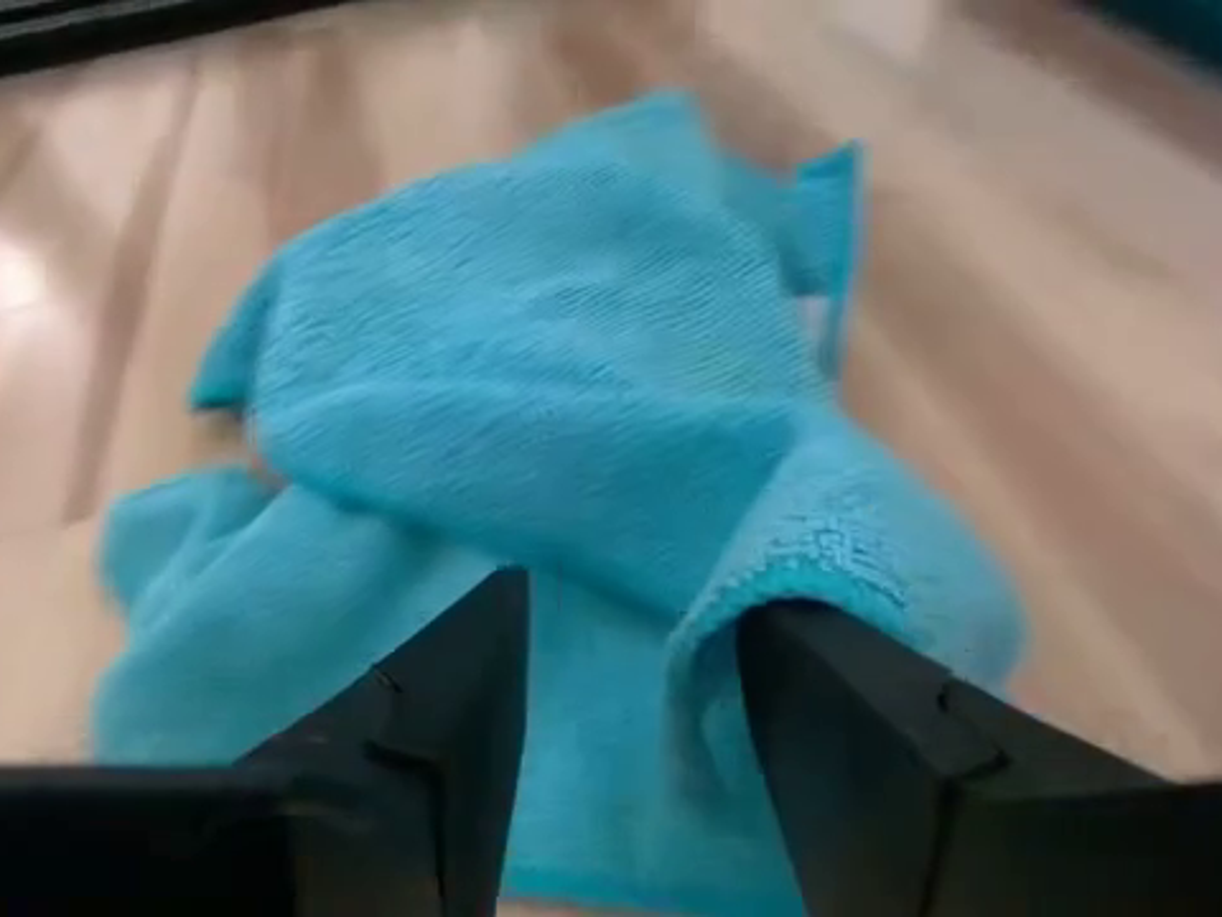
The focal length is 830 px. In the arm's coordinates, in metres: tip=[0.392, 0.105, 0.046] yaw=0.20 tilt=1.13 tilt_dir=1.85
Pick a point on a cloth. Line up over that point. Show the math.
Cloth: pixel (510, 357)
Spot straight below the gripper: (660, 756)
Error right in the picture ~ -0.025 m
Error up in the picture ~ 0.079 m
Picture right, in the arm's axes = (cos(yaw), sin(yaw)) = (cos(0.20), sin(0.20)) = (0.980, 0.199)
Picture up, in the arm's axes = (-sin(yaw), cos(yaw)) = (-0.199, 0.980)
Move = error right * picture right + error up * picture up = -0.025 * (0.980, 0.199) + 0.079 * (-0.199, 0.980) = (-0.040, 0.072) m
New position = tip + move = (0.392, 0.105) + (-0.040, 0.072) = (0.352, 0.177) m
Length of the move = sqrt((-0.040)**2 + 0.072**2) = 0.082 m
Lined up to begin with (within 0.02 m)? 0.082 >= 0.02, so no
